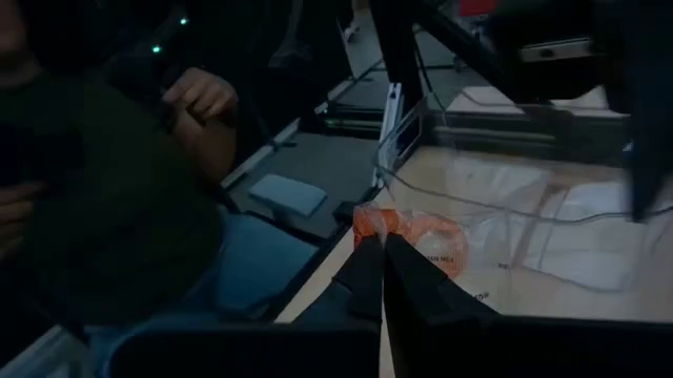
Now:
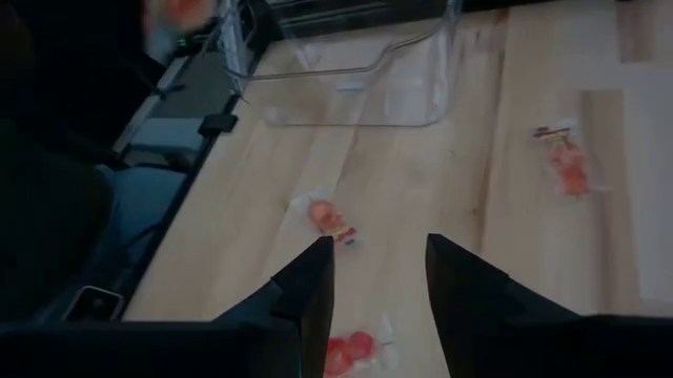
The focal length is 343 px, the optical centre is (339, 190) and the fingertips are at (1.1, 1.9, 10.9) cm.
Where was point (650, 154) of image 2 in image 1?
out of view
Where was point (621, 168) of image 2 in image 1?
out of view
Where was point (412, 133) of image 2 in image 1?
[589, 293]
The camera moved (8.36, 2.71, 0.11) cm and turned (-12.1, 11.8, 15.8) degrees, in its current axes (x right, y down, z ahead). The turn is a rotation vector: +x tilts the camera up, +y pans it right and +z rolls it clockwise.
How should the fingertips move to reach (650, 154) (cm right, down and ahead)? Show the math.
In image 1: out of view, so can't triangulate
Estimated depth ≈ 24.8 cm
Right of the camera ≈ 22.7 cm
Down from the camera ≈ -2.6 cm
From the fingertips = (right, down, depth) − fingertips = (22.7, -2.6, 24.8) − (1.1, 1.9, 10.9) = (21.6, -4.5, 13.9) cm
Would the fingertips close on that exact spot? no
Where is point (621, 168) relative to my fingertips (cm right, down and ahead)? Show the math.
In image 1: out of view, so can't triangulate
Estimated depth ≈ 25.0 cm
Right of the camera ≈ 20.8 cm
Down from the camera ≈ -1.7 cm
From the fingertips = (right, down, depth) − fingertips = (20.8, -1.7, 25.0) − (1.1, 1.9, 10.9) = (19.7, -3.6, 14.1) cm
Would the fingertips close on that exact spot? no
